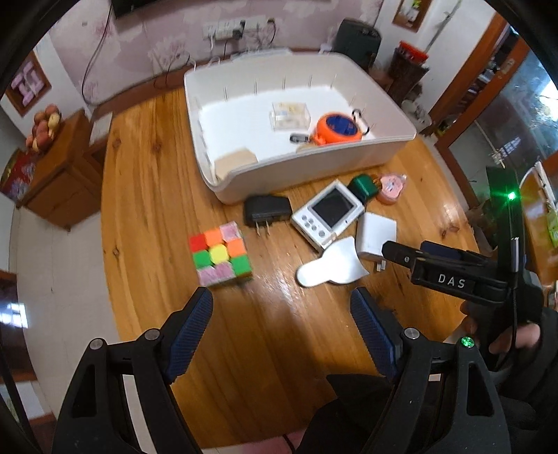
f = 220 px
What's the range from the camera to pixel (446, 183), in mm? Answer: 336 millimetres
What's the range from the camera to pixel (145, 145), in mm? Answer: 303 millimetres
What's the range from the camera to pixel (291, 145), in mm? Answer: 318 millimetres
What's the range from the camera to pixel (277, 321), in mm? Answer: 240 millimetres
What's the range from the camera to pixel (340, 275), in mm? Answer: 242 millimetres
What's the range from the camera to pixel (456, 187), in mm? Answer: 1186 millimetres
